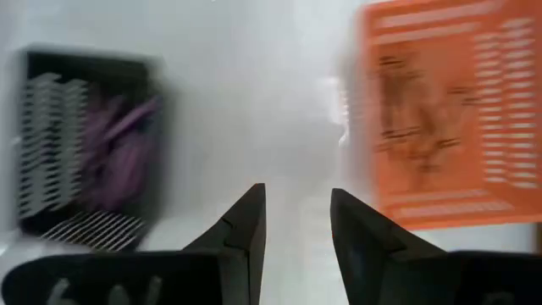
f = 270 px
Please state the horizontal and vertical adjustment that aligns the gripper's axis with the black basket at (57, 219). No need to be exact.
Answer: left 0.21 meters, down 0.09 meters
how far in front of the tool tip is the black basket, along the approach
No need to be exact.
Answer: 0.11 meters
